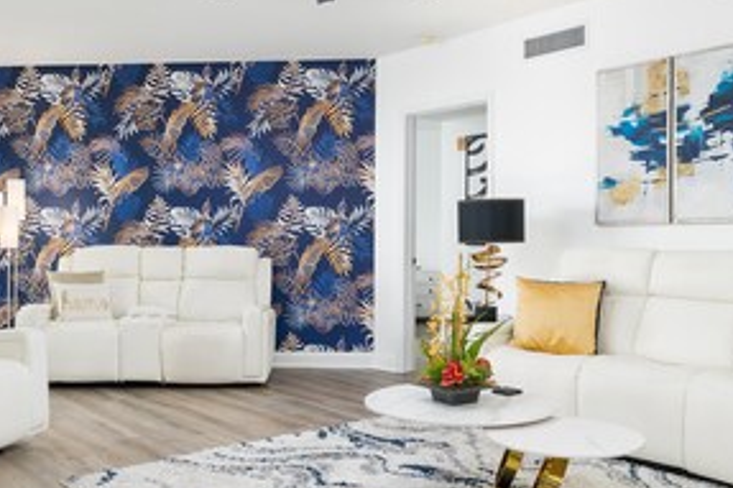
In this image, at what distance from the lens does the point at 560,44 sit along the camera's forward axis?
16.5 feet

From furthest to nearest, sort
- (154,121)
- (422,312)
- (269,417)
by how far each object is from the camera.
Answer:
(422,312) > (154,121) > (269,417)

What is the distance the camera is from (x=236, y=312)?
5.82 m

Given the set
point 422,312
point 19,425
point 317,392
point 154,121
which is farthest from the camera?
point 422,312

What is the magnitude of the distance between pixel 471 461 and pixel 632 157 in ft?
7.18

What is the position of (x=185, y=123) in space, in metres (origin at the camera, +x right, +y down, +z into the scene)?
(-1.58, -1.04, 6.43)

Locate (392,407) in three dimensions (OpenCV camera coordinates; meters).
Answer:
(0.09, 0.62, 2.82)

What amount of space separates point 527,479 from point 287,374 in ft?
9.91

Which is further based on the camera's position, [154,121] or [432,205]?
[432,205]

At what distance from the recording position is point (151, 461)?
356cm

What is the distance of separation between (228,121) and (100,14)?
1.61 m

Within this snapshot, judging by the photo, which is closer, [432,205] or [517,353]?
[517,353]

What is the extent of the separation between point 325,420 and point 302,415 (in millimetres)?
198

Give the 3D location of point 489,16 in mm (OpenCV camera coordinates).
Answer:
(844, -1577, 5236)

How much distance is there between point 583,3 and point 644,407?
2703 millimetres

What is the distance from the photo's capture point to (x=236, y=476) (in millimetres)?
3326

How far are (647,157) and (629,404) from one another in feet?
5.49

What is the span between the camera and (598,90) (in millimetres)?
4811

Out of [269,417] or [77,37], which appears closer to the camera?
[269,417]

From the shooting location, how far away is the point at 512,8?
5.06 metres

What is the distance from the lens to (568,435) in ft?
8.96

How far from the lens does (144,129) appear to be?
6413mm

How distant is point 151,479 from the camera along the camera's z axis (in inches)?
129
